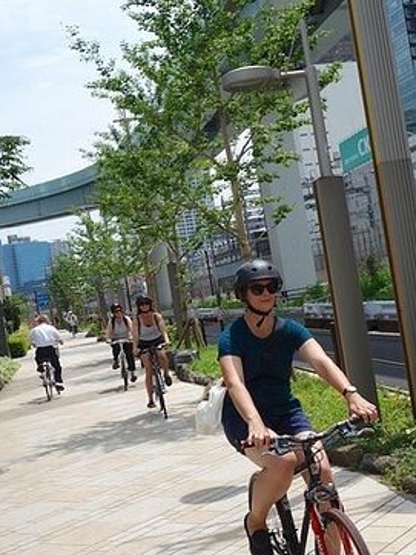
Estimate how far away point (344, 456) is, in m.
7.736
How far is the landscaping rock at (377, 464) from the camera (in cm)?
729.5
